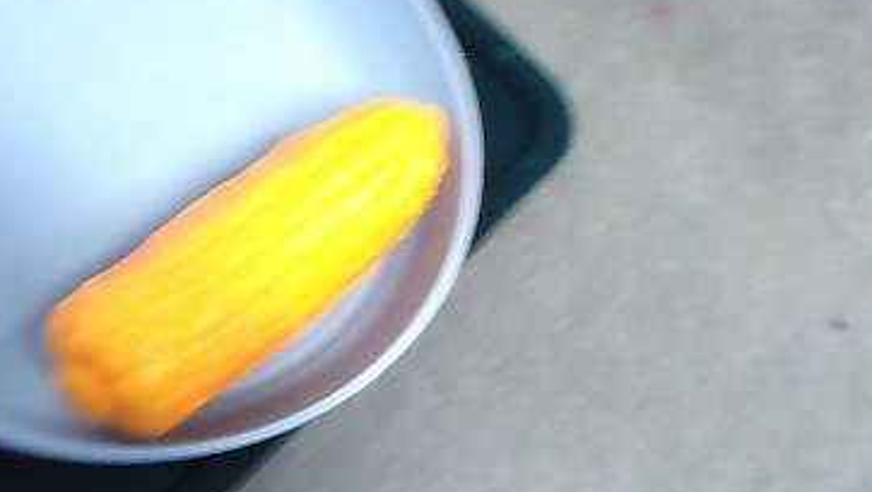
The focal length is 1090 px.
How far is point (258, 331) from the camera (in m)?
0.293
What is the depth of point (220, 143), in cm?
34.5
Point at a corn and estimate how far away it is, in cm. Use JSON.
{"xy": [251, 264], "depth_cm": 29.3}
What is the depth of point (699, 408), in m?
0.365
